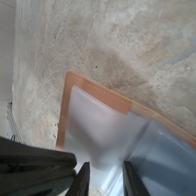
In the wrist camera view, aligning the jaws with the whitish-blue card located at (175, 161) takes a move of two inches right and one inch up.
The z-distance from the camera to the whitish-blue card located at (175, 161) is three inches.
